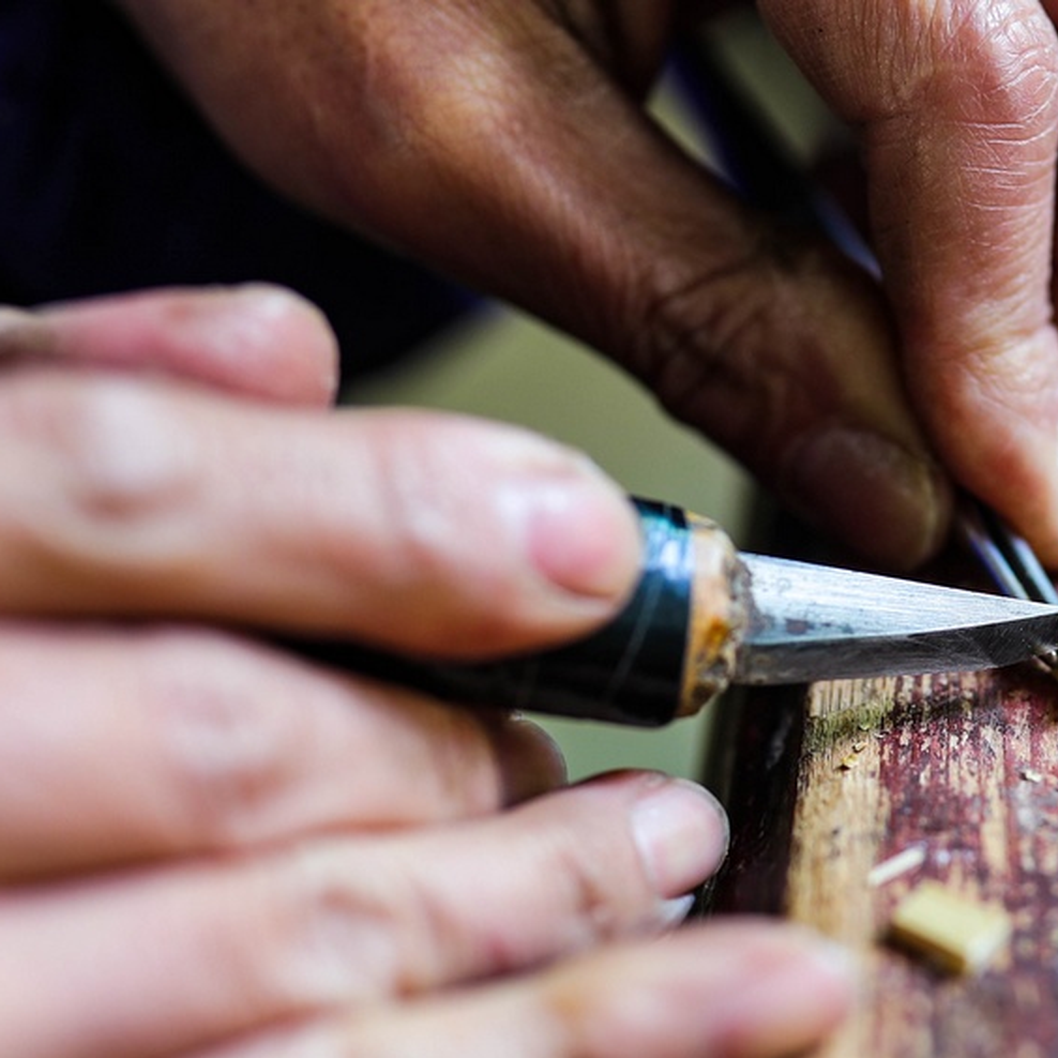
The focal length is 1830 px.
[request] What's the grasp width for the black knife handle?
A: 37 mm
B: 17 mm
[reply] B
